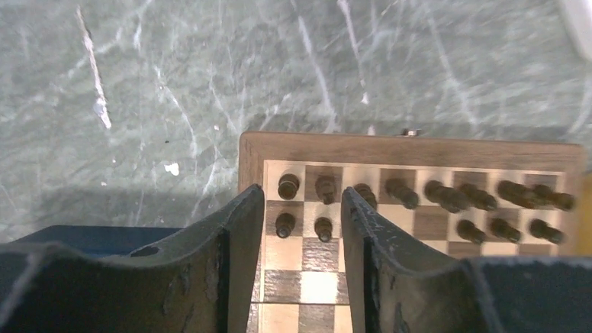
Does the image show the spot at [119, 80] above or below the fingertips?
Above
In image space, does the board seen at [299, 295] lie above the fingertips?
Nope
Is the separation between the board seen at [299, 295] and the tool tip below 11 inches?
Yep
